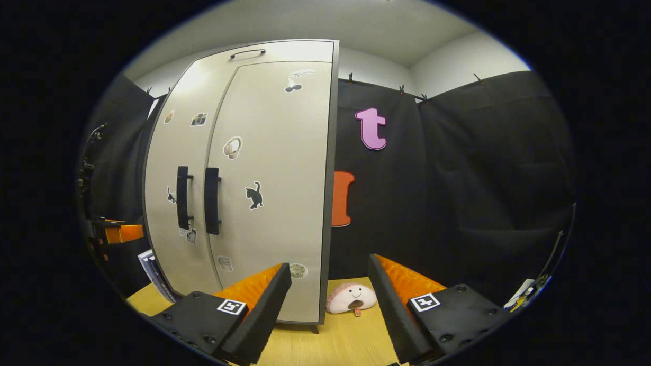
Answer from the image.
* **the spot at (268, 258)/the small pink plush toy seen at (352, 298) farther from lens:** small pink plush toy seen at (352, 298)
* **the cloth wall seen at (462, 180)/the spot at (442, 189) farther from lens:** spot at (442, 189)
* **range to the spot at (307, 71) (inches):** 13.9
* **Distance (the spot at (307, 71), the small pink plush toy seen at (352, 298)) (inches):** 35.0
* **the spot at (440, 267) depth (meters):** 0.726
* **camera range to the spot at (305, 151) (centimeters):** 34.1
